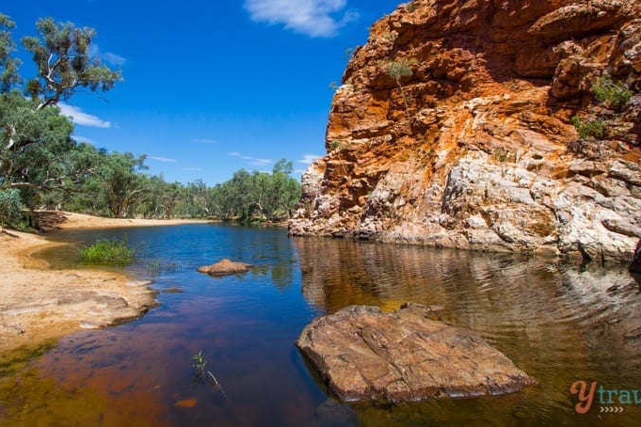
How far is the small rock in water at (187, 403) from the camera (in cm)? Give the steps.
Edge pixels: (175, 404), (197, 400)
Physical size ~ 33.2 cm
Size in pixels = sqrt((197 - 175)**2 + (404 - 400)**2) = 22 px
Focal length ~ 370 px
Distance from the camera = focal length * physical size / size in pixels = 370 * 33.2 / 22 = 558.4 cm
